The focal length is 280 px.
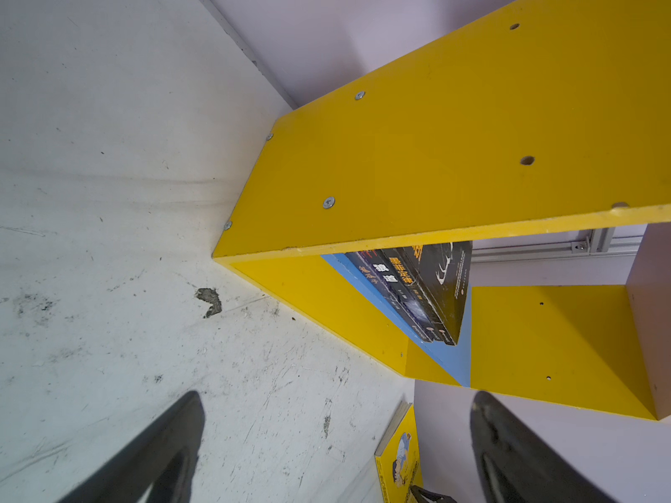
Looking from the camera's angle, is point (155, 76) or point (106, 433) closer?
point (106, 433)

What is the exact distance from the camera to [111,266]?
223 mm

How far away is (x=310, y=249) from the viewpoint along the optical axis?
8.49 inches

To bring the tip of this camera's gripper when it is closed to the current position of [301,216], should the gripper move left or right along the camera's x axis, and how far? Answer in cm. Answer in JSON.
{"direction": "left", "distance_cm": 2.9}

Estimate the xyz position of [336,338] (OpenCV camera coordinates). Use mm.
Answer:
(2, 129, 449)

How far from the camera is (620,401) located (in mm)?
425

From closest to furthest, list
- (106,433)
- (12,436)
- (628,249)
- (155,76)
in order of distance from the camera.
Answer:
1. (12,436)
2. (106,433)
3. (155,76)
4. (628,249)

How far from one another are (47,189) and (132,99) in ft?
0.32

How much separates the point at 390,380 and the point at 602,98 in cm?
55.1

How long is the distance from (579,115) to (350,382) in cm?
43.5

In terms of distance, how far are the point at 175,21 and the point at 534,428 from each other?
0.86m

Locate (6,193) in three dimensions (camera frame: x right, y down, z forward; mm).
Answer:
(-208, -35, 182)

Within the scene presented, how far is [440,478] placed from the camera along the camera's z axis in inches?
25.66

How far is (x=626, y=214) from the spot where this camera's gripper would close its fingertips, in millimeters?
139

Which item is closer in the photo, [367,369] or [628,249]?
[367,369]

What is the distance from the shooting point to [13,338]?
180 mm

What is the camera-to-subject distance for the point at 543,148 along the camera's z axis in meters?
0.15

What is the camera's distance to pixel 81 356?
0.20 metres

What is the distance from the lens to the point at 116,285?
0.22 metres

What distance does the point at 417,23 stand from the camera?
31.6 centimetres

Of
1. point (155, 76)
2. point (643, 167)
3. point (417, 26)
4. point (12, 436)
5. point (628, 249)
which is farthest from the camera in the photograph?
point (628, 249)

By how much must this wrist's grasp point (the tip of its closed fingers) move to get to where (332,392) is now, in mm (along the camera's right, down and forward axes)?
(-5, 150, 336)

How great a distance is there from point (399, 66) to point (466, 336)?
0.47 meters

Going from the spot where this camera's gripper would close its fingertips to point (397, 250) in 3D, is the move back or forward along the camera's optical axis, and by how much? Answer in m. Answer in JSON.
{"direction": "forward", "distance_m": 0.118}

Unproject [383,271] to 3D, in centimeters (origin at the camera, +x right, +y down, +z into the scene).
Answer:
(4.0, 1.6, 23.8)

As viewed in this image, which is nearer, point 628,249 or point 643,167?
point 643,167

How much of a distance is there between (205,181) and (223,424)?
0.755ft
